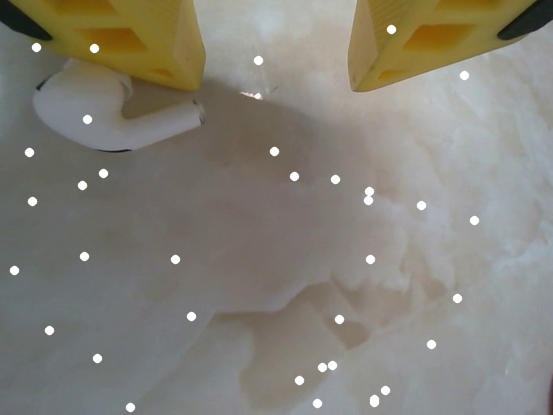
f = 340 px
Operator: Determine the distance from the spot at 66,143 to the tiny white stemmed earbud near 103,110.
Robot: Straight line: 1 centimetre.
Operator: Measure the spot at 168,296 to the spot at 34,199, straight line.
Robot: I'd say 3 centimetres.
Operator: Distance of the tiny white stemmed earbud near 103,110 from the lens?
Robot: Somewhere near 7 centimetres.
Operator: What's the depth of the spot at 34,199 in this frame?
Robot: I'd estimate 7 centimetres.
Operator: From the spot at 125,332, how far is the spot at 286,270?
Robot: Roughly 4 centimetres in a straight line.
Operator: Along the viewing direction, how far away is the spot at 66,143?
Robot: I'd say 8 centimetres.
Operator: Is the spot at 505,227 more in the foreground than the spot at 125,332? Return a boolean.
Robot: false
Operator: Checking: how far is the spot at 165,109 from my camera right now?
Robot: Roughly 8 centimetres.
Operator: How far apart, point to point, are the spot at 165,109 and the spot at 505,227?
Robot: approx 14 centimetres
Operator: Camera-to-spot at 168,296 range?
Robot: I'd estimate 8 centimetres.
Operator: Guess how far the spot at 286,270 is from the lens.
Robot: Depth: 9 centimetres.
